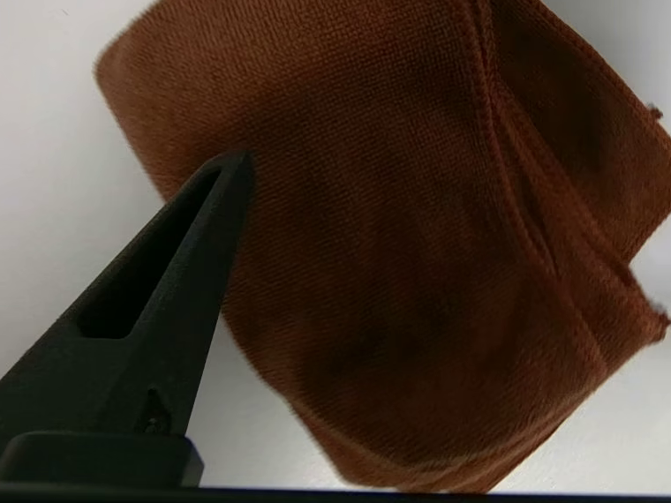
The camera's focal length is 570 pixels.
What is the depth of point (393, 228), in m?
0.153
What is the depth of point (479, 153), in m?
0.152
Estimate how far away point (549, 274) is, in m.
0.155
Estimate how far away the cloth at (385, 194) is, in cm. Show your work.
Physical span: about 13.1 cm
Endpoints: (227, 322), (581, 38)
Apparent span = sqrt((581 - 227)^2 + (322 - 38)^2) = 454 px
Depth = focal length * physical span / apparent span = 570 * 13.1 / 454 = 16.4 cm
